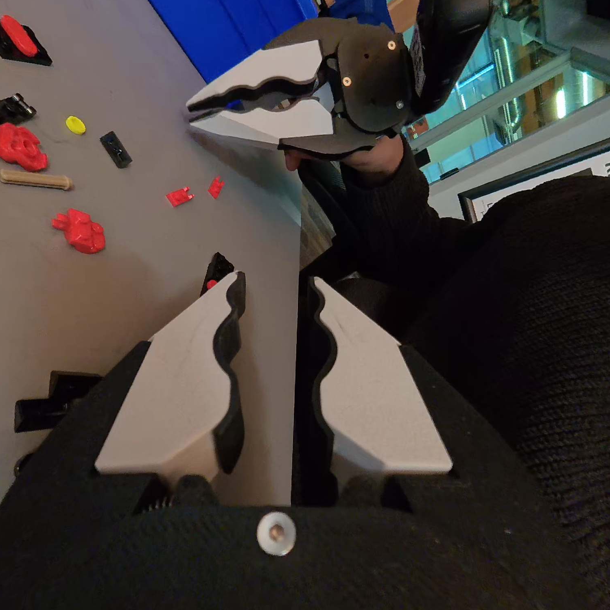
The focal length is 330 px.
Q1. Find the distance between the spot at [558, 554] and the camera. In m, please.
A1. It's 0.054 m away.

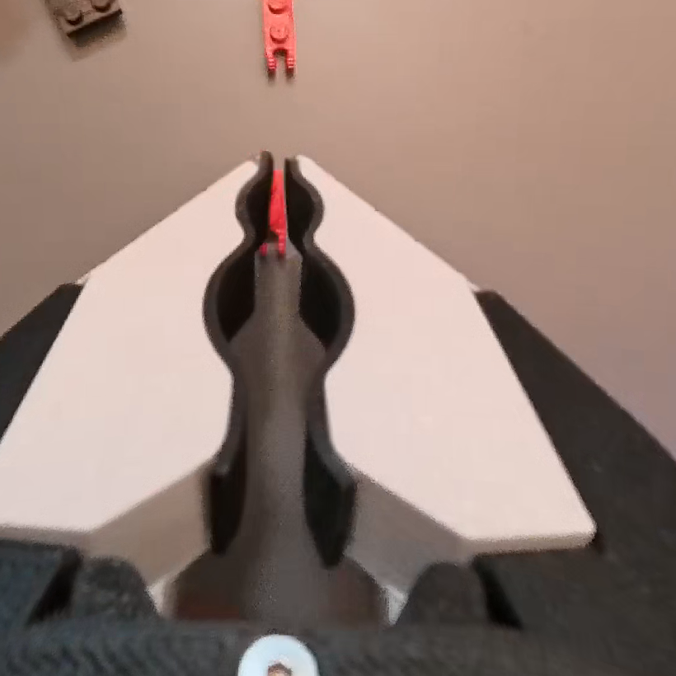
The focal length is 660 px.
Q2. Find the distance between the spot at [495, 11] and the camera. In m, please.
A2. It's 0.172 m away.

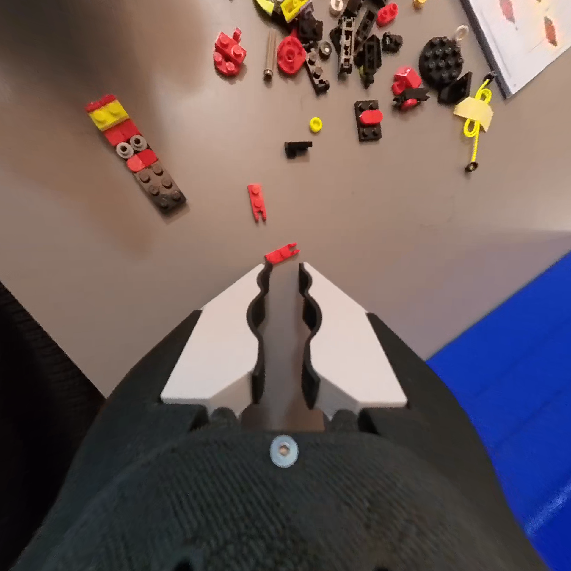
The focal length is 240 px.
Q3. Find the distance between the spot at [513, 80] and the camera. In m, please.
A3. It's 0.183 m away.

